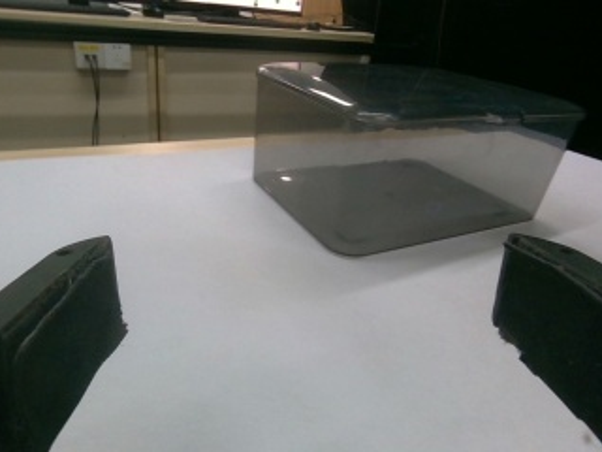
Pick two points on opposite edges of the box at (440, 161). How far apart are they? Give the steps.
Real span ≈ 25.4 cm
Edge pixels: (254, 156), (558, 165)
Apparent span = √((558 − 254)² + (165 − 156)²) = 304 px
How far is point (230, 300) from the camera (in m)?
0.237
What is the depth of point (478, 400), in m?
0.190
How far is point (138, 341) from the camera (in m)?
0.203
